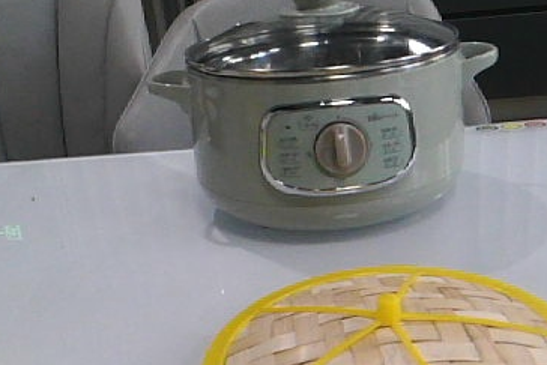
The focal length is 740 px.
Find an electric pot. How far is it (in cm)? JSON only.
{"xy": [325, 108], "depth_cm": 55.6}
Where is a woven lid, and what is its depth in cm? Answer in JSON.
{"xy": [495, 364], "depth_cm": 39.2}
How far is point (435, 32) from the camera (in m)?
0.65
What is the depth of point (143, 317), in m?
0.53
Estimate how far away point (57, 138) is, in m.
1.60
